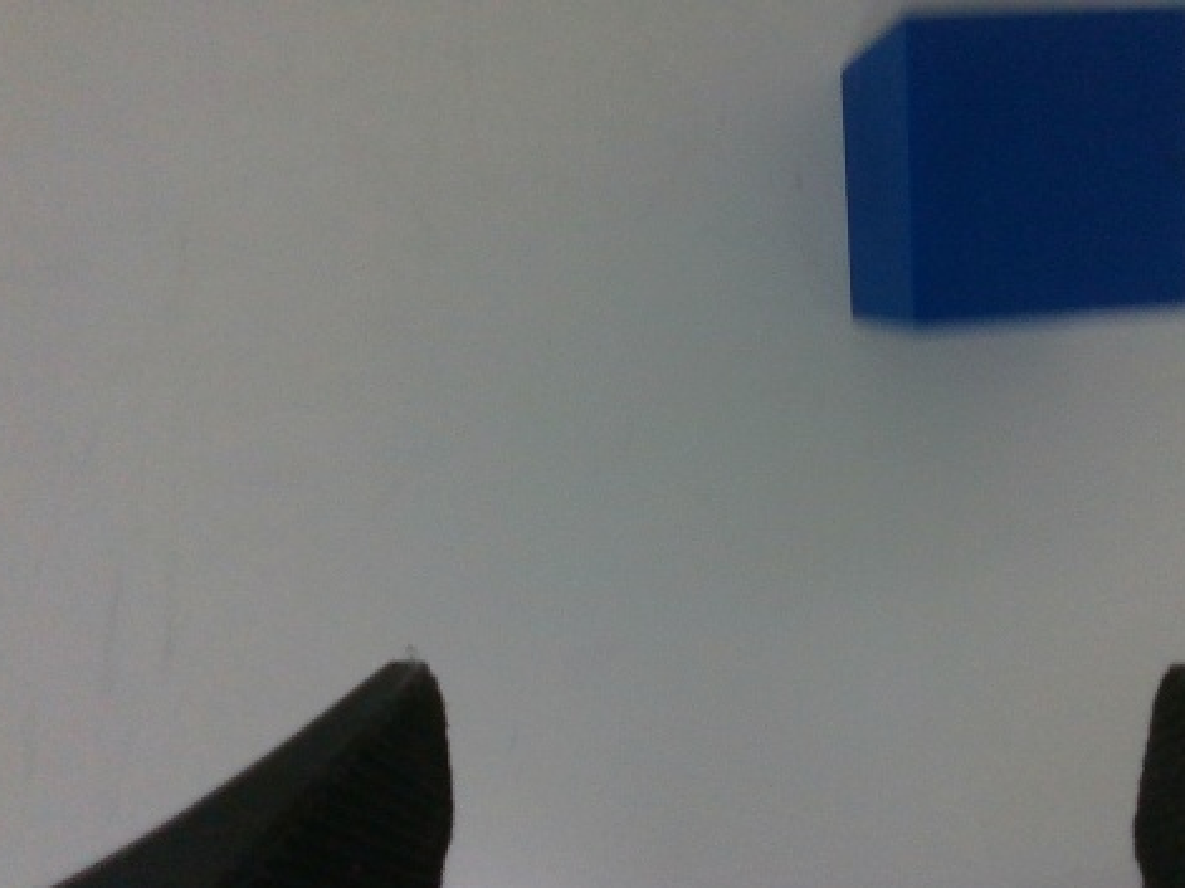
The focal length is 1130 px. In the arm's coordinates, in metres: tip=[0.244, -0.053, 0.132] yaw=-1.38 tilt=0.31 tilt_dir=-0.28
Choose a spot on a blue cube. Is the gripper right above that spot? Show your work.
Blue cube: at (1015, 109)
Going straight down, the gripper lands at: (675, 561)
Gap right in the image ≈ 0.053 m
Gap up in the image ≈ 0.084 m
Image right, in the arm's axes = (cos(yaw), sin(yaw)) = (cos(-1.38), sin(-1.38)) = (0.190, -0.982)
Image up, in the arm's axes = (-sin(yaw), cos(yaw)) = (0.982, 0.190)
Move = gap right × image right + gap up × image up = 0.053 × (0.190, -0.982) + 0.084 × (0.982, 0.190) = (0.093, -0.036) m
Goal = tip + move = (0.244, -0.053) + (0.093, -0.036) = (0.337, -0.089) m
Distance to move = √(0.093² + (-0.036)²) = 0.100 m
Lined up (within 0.02 m)? 0.100 ≥ 0.02, so no
